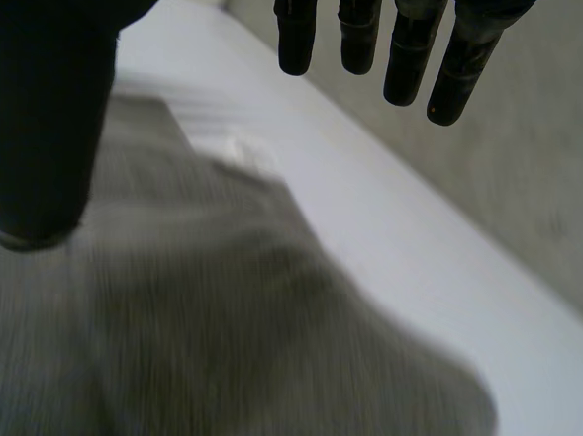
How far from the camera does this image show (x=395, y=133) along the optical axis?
0.679 metres

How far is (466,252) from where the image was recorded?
1.756 feet

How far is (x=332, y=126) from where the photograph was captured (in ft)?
2.059

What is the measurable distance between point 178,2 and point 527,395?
2.586 ft

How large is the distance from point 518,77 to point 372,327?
46.8 centimetres

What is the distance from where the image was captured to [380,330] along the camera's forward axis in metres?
0.300

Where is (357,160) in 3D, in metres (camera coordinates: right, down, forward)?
(0.096, -0.083, 0.567)

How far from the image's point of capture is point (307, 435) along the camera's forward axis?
0.207m

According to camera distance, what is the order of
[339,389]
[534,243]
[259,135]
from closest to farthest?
[339,389] → [259,135] → [534,243]

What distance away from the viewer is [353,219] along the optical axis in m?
0.418

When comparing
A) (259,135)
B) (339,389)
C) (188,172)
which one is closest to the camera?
(339,389)

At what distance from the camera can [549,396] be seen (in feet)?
1.210

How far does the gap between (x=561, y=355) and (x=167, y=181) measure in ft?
1.555

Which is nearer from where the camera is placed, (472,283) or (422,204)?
(472,283)

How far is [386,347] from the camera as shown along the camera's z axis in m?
0.290

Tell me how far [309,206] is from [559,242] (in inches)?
15.83

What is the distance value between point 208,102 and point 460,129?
0.401 metres

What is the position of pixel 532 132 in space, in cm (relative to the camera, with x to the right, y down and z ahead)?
(34.3, -12.2, 55.9)

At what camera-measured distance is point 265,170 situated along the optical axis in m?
0.393

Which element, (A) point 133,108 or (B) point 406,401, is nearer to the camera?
(B) point 406,401

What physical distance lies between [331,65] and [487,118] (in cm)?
29.8

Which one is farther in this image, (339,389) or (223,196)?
(223,196)

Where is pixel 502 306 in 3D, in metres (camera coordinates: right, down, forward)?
(0.247, 0.105, 0.464)
